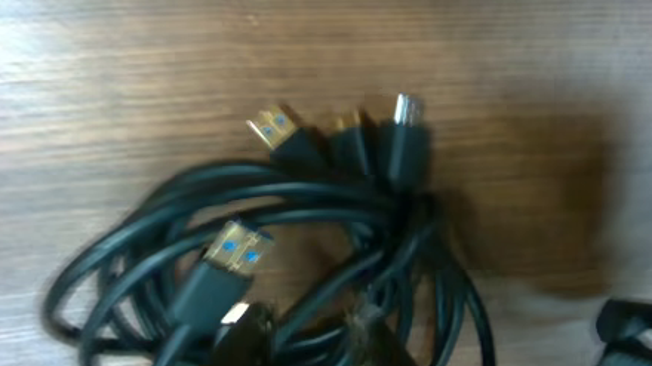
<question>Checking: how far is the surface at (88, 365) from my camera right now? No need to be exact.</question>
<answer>7 inches</answer>
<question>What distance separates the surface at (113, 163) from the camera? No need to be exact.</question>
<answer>7 inches</answer>
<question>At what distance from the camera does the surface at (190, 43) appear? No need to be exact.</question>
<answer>6 inches</answer>
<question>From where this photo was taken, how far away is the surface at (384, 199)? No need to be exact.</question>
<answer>7 inches</answer>
